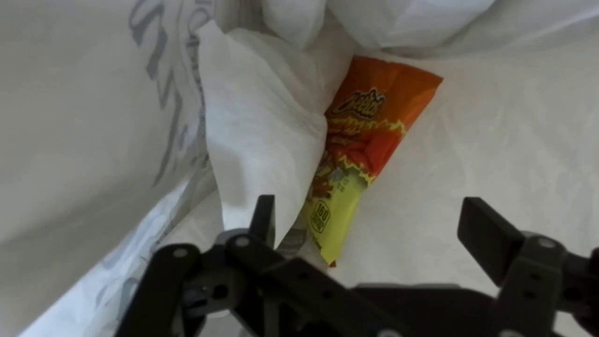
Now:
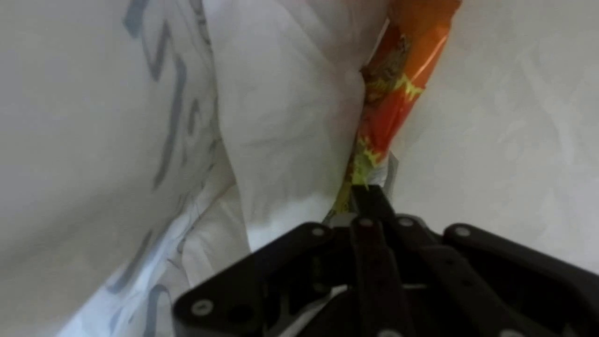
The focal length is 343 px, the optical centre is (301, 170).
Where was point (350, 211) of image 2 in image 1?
on the gripper
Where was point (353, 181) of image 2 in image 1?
moved
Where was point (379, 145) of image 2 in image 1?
moved
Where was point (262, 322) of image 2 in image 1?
on the gripper
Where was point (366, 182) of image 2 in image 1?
moved
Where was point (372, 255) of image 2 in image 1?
on the gripper
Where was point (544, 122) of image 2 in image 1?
[452, 151]
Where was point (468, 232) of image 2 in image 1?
on the gripper
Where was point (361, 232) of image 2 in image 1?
on the gripper
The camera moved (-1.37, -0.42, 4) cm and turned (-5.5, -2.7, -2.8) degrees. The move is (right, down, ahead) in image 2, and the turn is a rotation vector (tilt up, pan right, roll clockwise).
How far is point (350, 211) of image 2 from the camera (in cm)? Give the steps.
In image 1: it moves with the camera, so can't triangulate
Depth ~ 16.0 cm
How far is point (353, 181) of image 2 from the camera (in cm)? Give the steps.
In image 1: it moved, so can't triangulate
Depth ~ 16.9 cm
